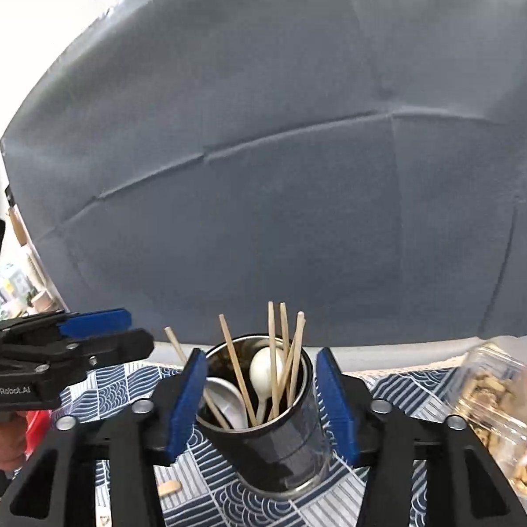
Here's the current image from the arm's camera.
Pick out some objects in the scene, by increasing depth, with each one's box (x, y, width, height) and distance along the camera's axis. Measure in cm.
- black cylindrical container: [197, 335, 134, 164], 18.5 cm
- wooden chopstick: [288, 311, 18, 98], 20.4 cm
- white spoon: [205, 377, 44, 53], 22.4 cm
- white spoon: [249, 347, 34, 78], 23.7 cm

